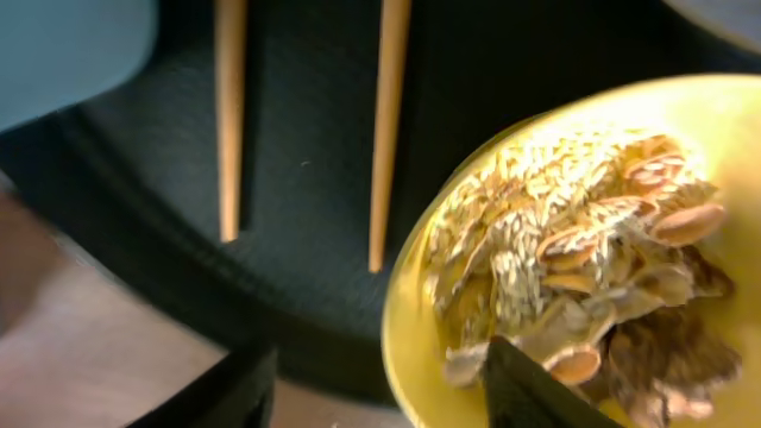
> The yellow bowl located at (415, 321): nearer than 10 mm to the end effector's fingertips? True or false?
false
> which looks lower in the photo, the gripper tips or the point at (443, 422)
the point at (443, 422)
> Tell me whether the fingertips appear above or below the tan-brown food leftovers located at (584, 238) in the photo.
below
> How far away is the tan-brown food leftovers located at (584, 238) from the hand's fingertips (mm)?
68 mm
